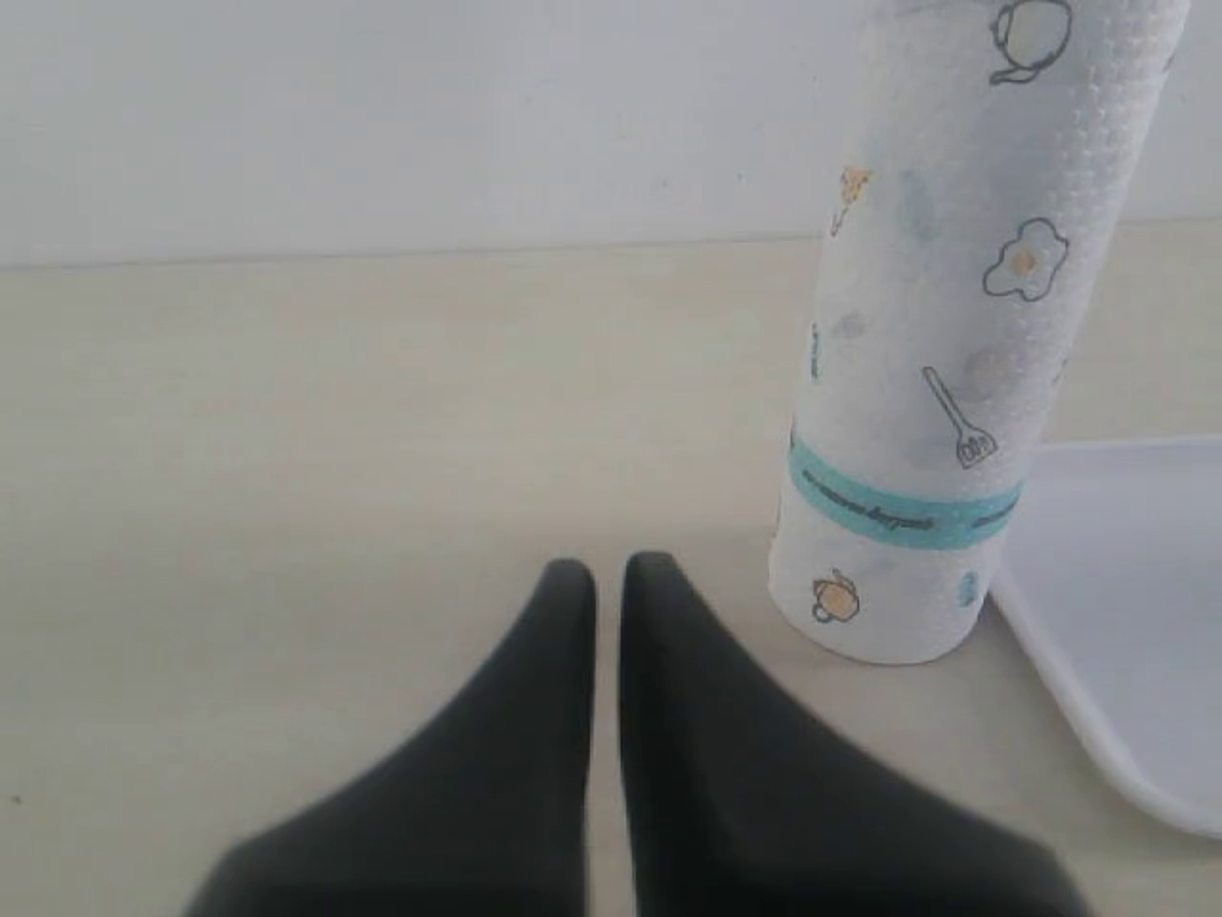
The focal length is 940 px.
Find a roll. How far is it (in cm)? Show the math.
Pixel: (948, 383)
Edge pixels: (822, 263), (1070, 346)
Span in pixels = √((1070 − 822)² + (346 − 263)²) = 262 px
Actual span ≈ 7.5 cm
Depth = focal length × actual span / span in pixels = 940 × 7.5 / 262 = 26.9 cm
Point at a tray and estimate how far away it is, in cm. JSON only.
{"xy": [1127, 631], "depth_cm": 34.8}
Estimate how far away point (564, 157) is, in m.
0.62
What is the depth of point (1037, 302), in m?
0.26
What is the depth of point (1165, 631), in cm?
34.7
